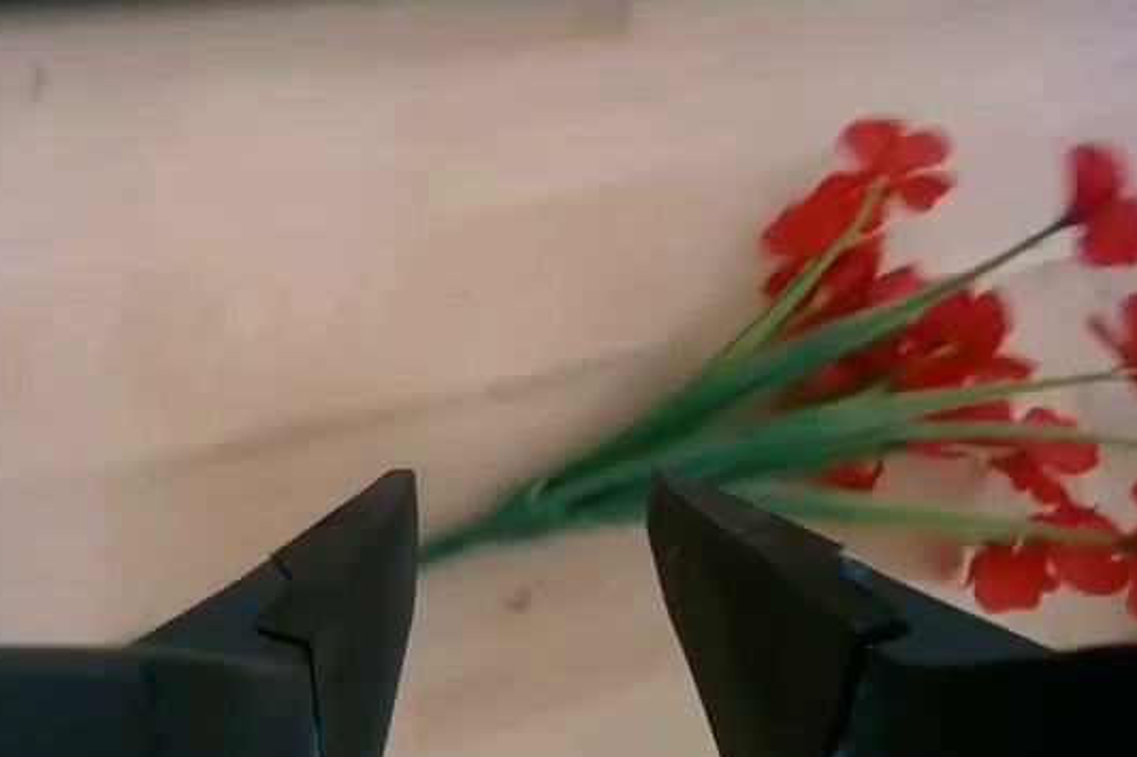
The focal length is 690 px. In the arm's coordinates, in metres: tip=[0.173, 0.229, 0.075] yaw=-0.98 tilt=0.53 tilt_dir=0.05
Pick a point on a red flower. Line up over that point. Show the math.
Red flower: at (1010, 578)
Where the gripper would land: (421, 490)
Offset right in the image ≈ 0.185 m
Offset up in the image ≈ -0.030 m
Image right, in the arm's axes = (cos(yaw), sin(yaw)) = (cos(-0.98), sin(-0.98)) = (0.557, -0.830)
Image up, in the arm's axes = (-sin(yaw), cos(yaw)) = (0.830, 0.557)
Move = offset right × image right + offset up × image up = 0.185 × (0.557, -0.830) + (-0.030) × (0.830, 0.557) = (0.078, -0.170) m
Goal = tip + move = (0.173, 0.229) + (0.078, -0.170) = (0.251, 0.059) m
Length of the move = √(0.078² + (-0.170)²) = 0.187 m
Already lined up (within 0.02 m)? 0.187 ≥ 0.02, so no
